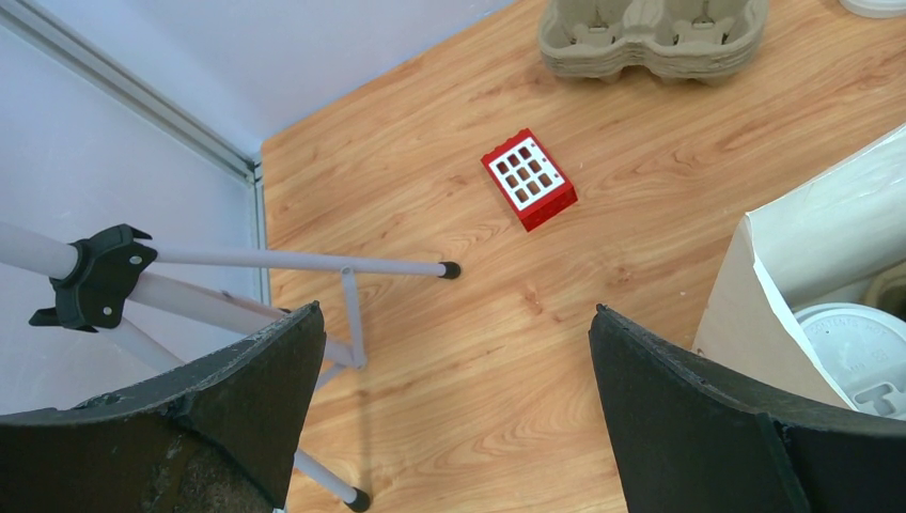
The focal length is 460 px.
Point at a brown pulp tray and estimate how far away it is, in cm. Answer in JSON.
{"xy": [627, 26], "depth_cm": 46.0}
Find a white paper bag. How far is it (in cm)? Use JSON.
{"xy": [822, 237], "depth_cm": 22.3}
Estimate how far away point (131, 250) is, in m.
0.260
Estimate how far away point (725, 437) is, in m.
0.075
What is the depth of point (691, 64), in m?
0.437
